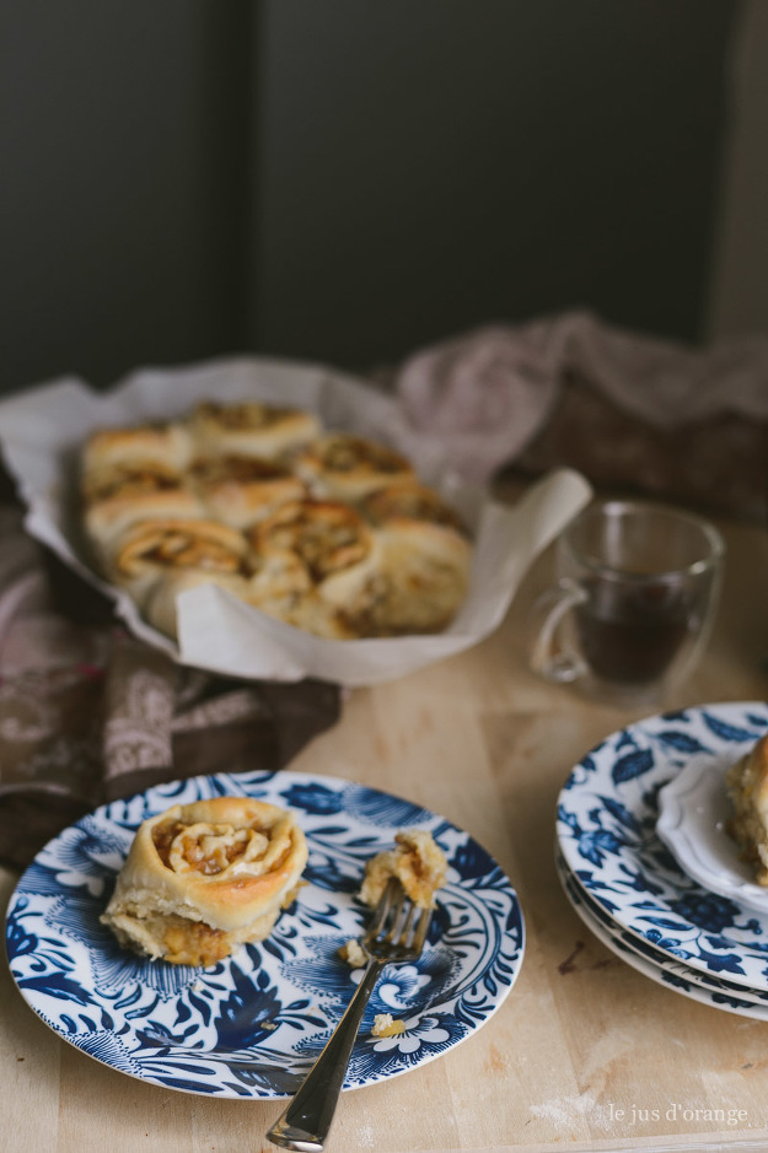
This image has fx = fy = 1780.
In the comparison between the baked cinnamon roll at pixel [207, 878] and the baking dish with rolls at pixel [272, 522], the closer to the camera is the baked cinnamon roll.
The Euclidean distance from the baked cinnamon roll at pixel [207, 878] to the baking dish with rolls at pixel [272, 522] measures 11.9 in.
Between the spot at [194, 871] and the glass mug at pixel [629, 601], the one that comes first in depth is the spot at [194, 871].
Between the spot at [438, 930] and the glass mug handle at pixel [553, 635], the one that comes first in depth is the spot at [438, 930].
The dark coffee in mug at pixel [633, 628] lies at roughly 36.2 in from the camera.
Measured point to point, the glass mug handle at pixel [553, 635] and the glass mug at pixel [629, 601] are 3.7 in apart.
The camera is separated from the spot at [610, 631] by 36.3 in.
